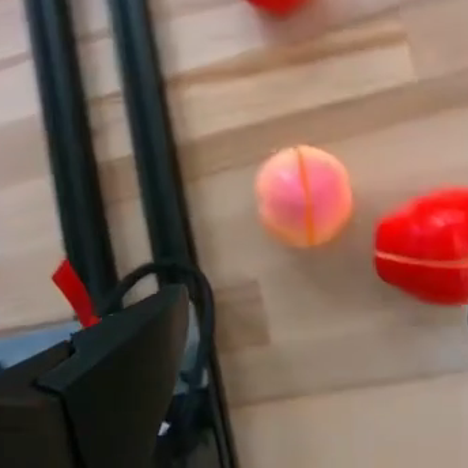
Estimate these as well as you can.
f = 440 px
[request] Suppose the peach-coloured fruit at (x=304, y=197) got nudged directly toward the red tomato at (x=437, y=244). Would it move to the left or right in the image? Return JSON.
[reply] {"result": "right"}
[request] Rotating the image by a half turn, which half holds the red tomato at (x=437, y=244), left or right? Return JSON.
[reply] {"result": "left"}
